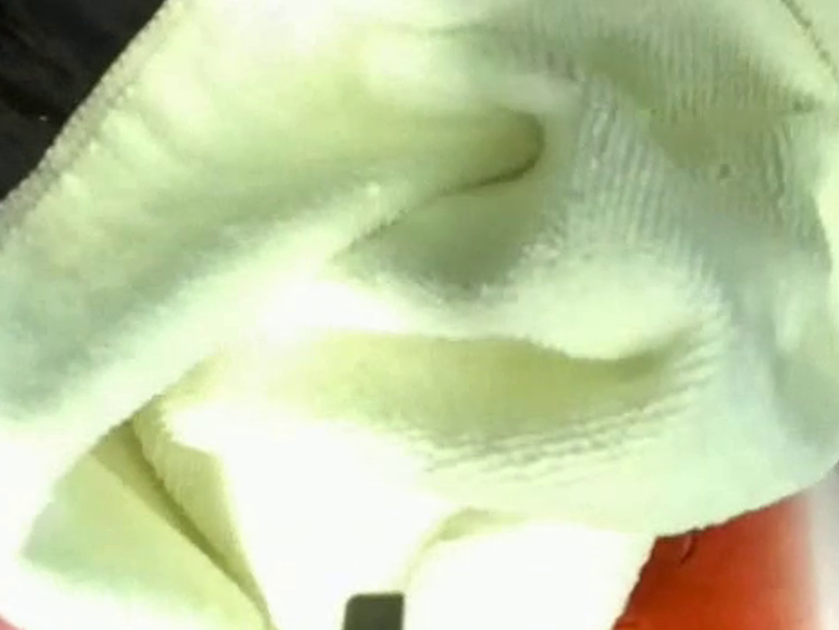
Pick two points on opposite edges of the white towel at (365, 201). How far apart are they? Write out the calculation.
Actual span ≈ 16.0 cm
Endpoints: (128, 48), (805, 486)
Span in the image = √((805 − 128)² + (486 − 48)²) = 806 px
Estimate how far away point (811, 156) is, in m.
0.26
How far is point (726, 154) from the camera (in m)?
0.24
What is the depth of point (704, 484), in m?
0.24
